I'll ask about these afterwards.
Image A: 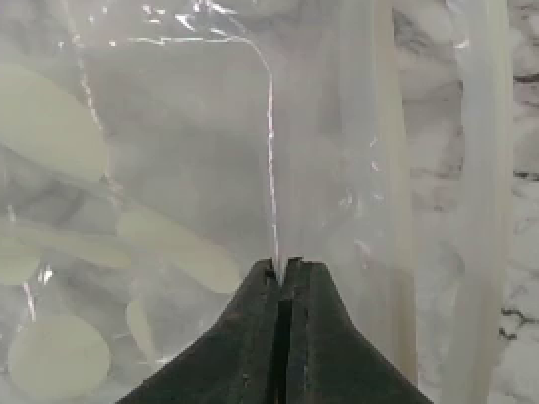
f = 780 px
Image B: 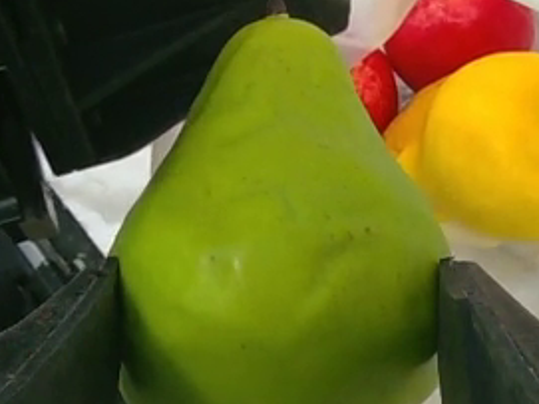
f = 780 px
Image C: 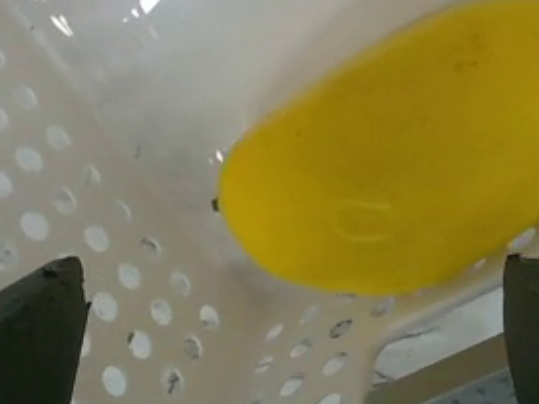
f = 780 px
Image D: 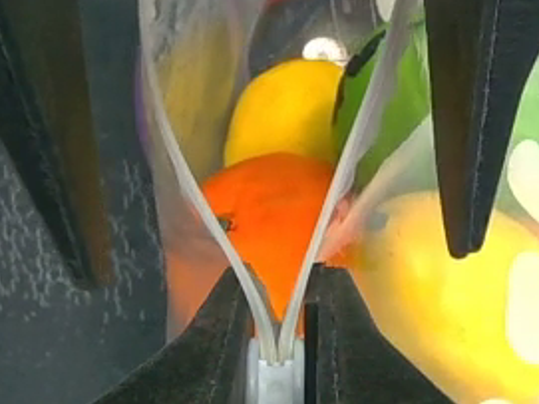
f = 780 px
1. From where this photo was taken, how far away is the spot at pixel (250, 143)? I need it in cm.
27.9 cm
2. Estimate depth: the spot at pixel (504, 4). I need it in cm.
11.6 cm
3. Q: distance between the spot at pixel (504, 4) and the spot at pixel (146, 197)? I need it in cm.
42.7 cm
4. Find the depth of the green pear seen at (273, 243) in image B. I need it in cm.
12.8 cm
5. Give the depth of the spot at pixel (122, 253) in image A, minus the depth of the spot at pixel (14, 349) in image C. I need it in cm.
15.1 cm
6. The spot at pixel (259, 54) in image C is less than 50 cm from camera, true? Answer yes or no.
Yes
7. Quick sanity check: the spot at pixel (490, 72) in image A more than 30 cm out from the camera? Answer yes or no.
No
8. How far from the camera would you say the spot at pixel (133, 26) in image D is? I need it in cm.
55.2 cm
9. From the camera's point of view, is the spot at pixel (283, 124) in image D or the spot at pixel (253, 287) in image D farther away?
The spot at pixel (283, 124) in image D
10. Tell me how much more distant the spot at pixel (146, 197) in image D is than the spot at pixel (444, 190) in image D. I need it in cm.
37.4 cm
